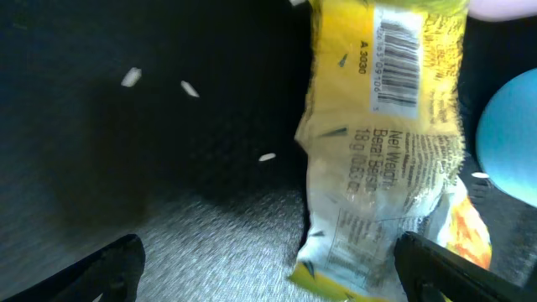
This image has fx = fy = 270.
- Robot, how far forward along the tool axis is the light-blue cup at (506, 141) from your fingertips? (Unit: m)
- 0.026 m
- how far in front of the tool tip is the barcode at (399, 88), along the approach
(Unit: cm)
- 1.8 cm
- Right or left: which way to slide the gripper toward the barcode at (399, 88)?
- Right
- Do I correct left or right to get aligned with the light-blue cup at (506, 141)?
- Right
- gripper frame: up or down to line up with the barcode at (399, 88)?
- Up
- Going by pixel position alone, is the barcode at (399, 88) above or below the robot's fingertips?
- Above
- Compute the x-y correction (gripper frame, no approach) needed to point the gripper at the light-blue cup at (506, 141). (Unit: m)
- 0.093 m right / 0.029 m up
